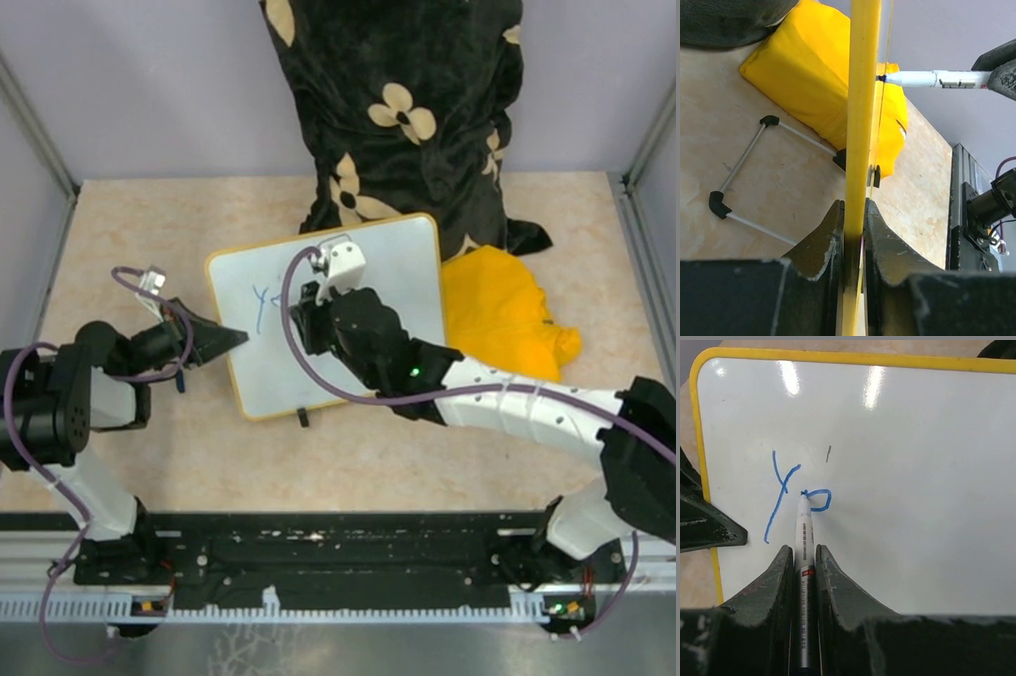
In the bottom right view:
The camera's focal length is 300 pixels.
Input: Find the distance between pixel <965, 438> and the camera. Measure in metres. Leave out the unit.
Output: 0.157
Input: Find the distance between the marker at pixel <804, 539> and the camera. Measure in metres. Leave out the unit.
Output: 0.136
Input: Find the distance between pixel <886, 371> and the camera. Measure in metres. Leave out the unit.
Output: 0.158
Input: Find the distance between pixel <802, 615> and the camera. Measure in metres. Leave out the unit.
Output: 0.094
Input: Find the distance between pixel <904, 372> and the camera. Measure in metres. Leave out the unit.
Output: 0.156
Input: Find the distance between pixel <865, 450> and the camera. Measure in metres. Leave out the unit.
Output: 0.175
